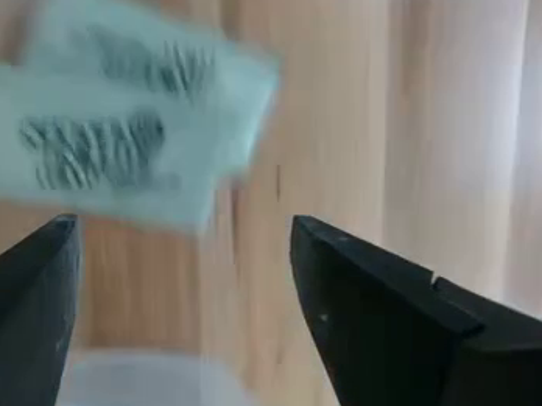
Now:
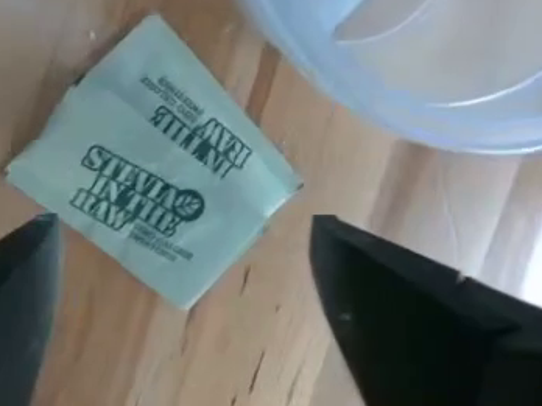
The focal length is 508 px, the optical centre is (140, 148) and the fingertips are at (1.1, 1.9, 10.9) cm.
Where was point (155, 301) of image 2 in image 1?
[170, 236]
